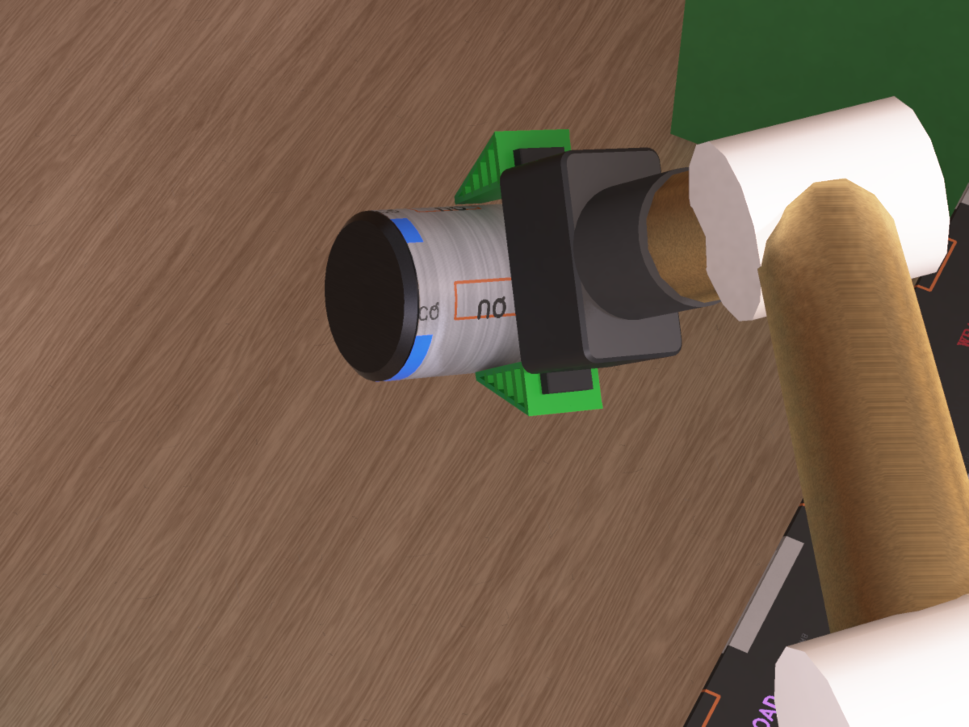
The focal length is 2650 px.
Identify whichever of the can at (422, 292) and point (951, 274) lies farther from the camera.
Point (951, 274)
what is distance between point (193, 407) and the can at (422, 292)
Approx. 155 cm
What's the range from the camera to point (804, 272)?
Approx. 90 cm
Has point (634, 629) got more than 420 cm of space between it and the camera?
Nope
am i right that point (625, 625) is further from camera than point (451, 133)
Nope
